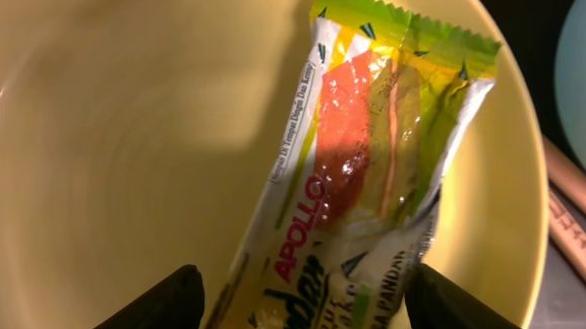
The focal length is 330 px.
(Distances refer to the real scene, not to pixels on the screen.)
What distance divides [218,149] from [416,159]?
0.210 feet

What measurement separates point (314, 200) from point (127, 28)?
0.09 m

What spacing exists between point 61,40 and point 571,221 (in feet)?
0.57

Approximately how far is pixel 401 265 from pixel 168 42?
10.2cm

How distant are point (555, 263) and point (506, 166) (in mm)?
41

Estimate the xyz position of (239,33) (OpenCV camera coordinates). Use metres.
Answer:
(-0.018, -0.045, 0.112)

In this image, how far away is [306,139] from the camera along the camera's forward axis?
91 mm

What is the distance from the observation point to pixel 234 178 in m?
0.11

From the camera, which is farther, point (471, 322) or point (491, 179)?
point (491, 179)

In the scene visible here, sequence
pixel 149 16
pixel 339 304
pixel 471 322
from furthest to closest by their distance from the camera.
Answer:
pixel 149 16
pixel 339 304
pixel 471 322

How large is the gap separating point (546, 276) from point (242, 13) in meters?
0.13

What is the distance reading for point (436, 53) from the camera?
88 mm

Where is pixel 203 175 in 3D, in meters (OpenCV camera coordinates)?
(-0.030, 0.004, 0.113)

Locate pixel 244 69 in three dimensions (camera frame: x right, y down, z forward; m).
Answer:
(-0.016, -0.032, 0.113)

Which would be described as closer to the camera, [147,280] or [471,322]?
[471,322]

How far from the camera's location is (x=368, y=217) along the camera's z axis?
0.09 m

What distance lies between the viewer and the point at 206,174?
0.11m

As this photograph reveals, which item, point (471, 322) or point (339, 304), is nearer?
point (471, 322)

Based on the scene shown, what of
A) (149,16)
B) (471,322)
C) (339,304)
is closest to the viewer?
(471,322)

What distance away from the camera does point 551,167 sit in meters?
0.10

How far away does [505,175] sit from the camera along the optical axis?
8.8 centimetres

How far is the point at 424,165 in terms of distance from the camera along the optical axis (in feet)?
0.28

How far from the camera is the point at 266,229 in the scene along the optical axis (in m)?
0.09
